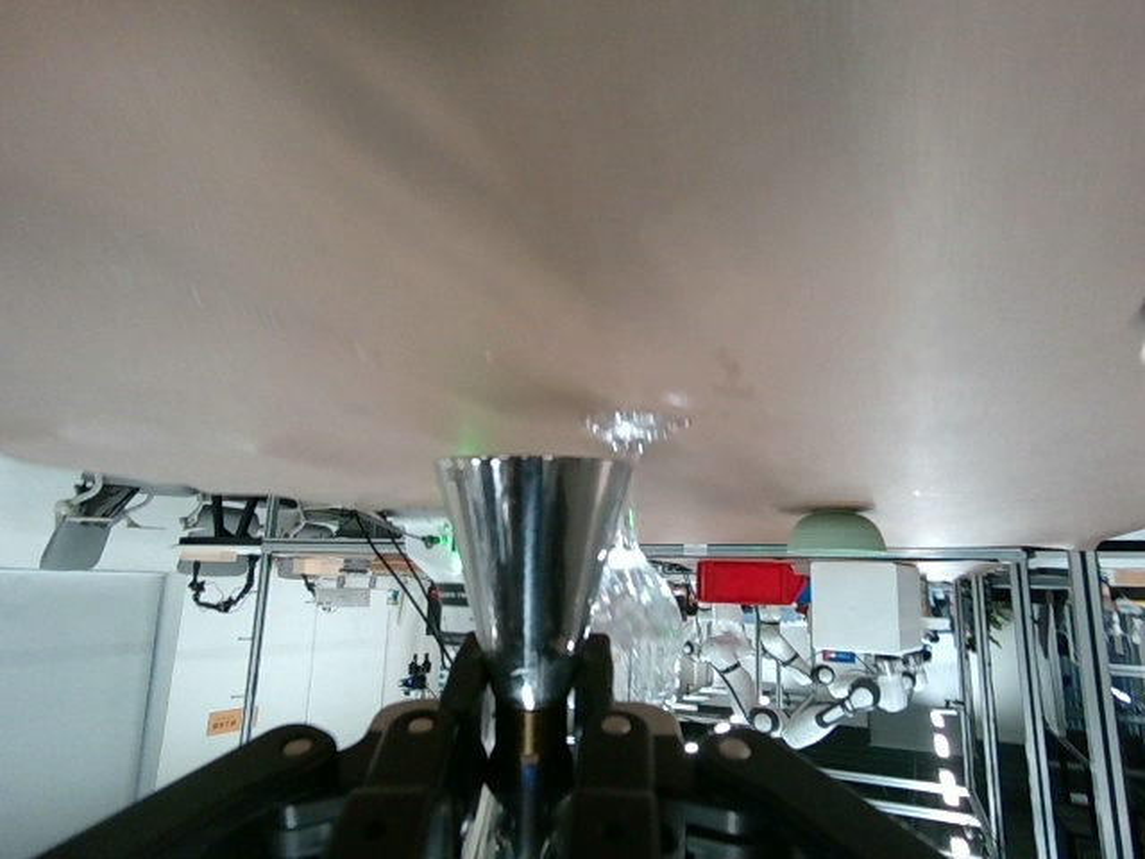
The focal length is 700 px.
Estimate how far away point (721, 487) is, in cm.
77.4
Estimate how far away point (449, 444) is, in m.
0.576
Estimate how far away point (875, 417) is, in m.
0.448
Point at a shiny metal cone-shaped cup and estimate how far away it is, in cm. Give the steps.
Position in the image: (534, 518)
Endpoints: (534, 457), (534, 709)
Span in the image = 709 - 457 = 252 px
Real span ≈ 4.8 cm
Distance = focal length * real span / span in the image = 700 * 4.8 / 252 = 13.3 cm
